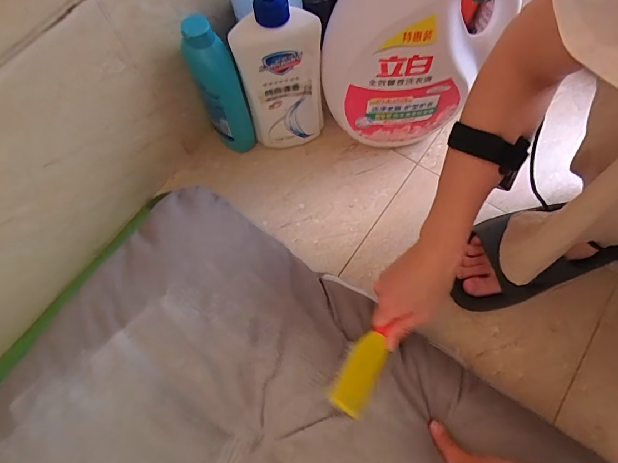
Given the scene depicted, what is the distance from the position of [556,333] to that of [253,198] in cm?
43.2

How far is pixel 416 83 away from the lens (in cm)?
45.4

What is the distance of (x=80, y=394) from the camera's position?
396mm

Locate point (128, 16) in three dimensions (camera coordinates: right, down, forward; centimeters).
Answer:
(-18.0, -21.4, 39.1)

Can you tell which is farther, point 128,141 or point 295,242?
point 295,242

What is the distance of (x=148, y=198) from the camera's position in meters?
0.571

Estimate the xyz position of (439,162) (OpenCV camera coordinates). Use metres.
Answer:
(0.192, -0.101, 0.571)

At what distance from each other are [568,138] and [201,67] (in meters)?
0.522

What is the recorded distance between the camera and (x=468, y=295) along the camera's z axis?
48.3 cm

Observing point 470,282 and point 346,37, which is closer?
point 346,37

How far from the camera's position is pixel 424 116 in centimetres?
51.3

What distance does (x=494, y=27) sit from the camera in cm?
45.1

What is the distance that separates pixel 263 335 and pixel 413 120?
336 mm

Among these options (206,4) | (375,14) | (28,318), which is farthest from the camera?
(28,318)

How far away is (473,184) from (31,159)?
1.402 ft

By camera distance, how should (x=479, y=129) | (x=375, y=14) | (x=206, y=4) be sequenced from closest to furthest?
(x=479, y=129) → (x=375, y=14) → (x=206, y=4)

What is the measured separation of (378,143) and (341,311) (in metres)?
0.259

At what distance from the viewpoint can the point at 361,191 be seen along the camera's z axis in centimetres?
56.2

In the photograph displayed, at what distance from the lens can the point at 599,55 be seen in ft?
0.676

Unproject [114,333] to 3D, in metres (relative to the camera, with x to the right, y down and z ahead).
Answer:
(-0.199, 0.104, 0.404)

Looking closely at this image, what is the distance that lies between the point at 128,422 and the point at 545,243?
42.9cm

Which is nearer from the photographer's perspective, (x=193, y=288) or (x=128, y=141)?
(x=193, y=288)

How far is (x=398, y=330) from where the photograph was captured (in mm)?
409
